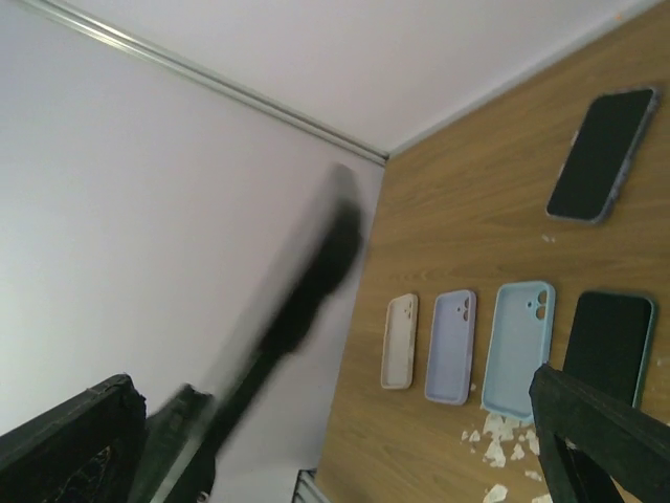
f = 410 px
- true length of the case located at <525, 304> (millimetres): 151
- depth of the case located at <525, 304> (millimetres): 474
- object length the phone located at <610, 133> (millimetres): 148
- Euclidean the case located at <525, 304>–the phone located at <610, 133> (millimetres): 206
